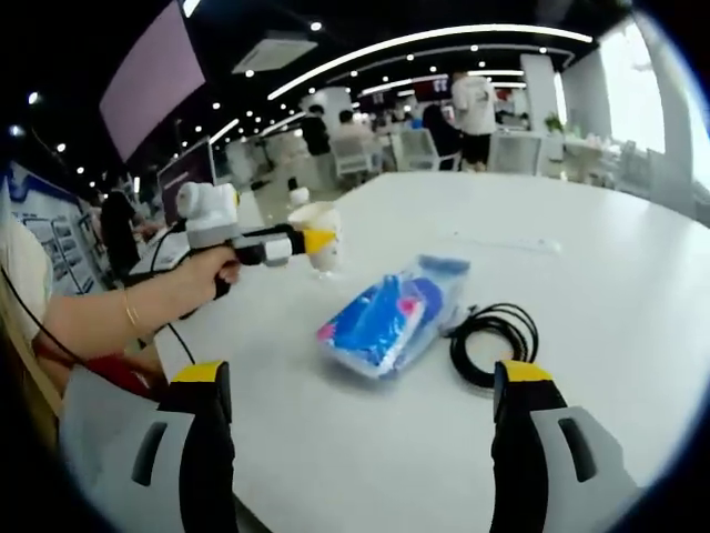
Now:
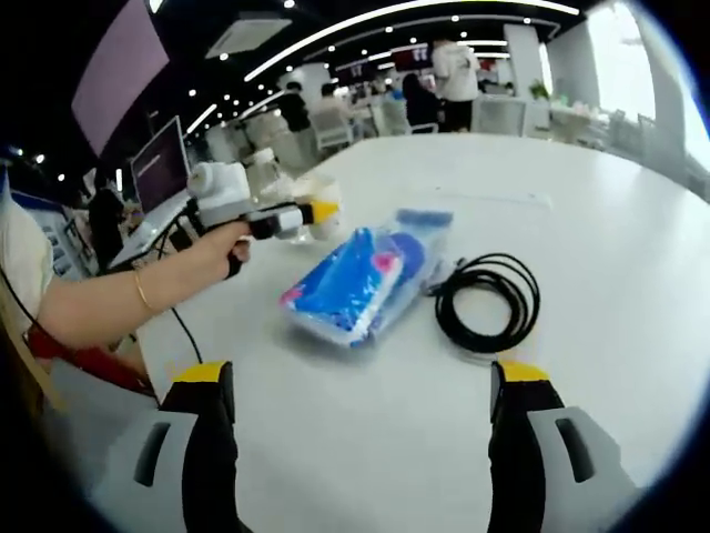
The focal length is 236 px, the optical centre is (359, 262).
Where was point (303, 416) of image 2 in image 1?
[332, 436]
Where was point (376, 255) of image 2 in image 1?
[401, 300]
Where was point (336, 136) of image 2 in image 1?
[355, 163]
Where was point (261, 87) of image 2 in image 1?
[283, 106]
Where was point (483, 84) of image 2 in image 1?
[499, 116]
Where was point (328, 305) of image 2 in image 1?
[361, 343]
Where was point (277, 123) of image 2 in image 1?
[297, 144]
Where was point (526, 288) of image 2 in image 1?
[527, 333]
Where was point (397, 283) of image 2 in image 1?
[419, 325]
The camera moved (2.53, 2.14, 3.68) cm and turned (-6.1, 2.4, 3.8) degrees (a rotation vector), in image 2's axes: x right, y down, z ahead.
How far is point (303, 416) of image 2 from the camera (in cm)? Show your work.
Match in image 1: (332, 436)
Lens distortion: too large to triangulate
Depth ≈ 17.5 cm
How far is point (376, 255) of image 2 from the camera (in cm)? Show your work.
Match in image 1: (401, 300)
Lens distortion: small
Corrected for the turn = (401, 300) rotated by (6.1, -2.4, -3.8) degrees = (392, 272)
Parallax in y = 272 − 255 = 17 px
Pixels from centre = 272 − 262 = 10 px
Depth = (focal length × move down − pixels from centre × move ahead) / parallax = (236 × 2.14 − 10 × 3.68) / 17 = (505.04 − 36.8) / 17 = 468.24 / 17 = 27.5 cm
